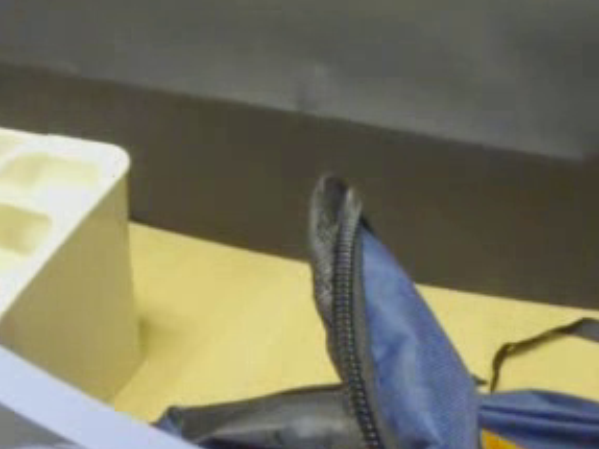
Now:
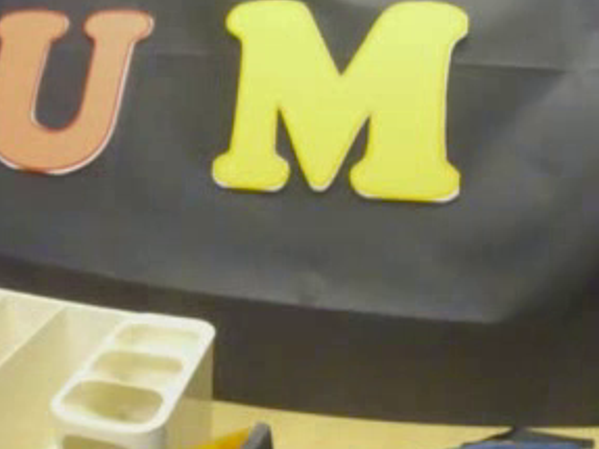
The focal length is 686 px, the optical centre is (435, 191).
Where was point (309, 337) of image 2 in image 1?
[307, 161]
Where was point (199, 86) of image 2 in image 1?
out of view
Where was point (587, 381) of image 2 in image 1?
out of view
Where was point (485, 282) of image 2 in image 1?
[569, 93]
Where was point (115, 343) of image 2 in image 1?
out of view
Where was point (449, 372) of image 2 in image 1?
[503, 226]
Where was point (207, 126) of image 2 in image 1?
out of view
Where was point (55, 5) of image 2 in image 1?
out of view
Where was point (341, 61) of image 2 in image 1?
out of view
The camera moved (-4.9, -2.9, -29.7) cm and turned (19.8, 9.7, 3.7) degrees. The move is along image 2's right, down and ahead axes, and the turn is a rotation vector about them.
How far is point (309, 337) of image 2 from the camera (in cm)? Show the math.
In image 1: (307, 161)
Lens distortion: too large to triangulate
Depth by eye ≈ 89.6 cm
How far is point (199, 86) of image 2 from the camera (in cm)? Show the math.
In image 1: out of view, so can't triangulate
Depth by eye ≈ 95.2 cm
